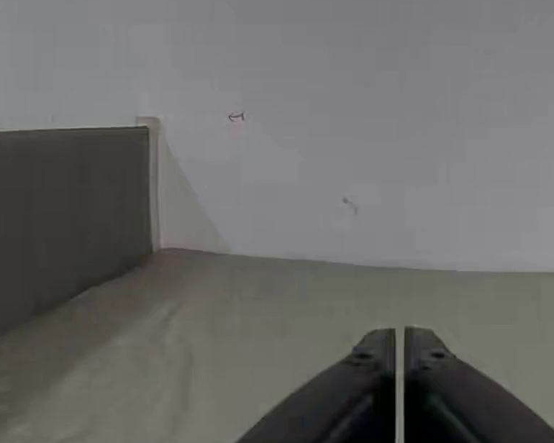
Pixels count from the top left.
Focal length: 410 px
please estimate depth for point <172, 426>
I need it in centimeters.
49.9

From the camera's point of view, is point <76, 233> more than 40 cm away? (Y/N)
Y

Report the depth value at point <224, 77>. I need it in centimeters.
111.2

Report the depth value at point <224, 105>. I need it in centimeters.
112.9

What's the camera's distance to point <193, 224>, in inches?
48.6

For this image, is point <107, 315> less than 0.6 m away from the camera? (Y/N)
N

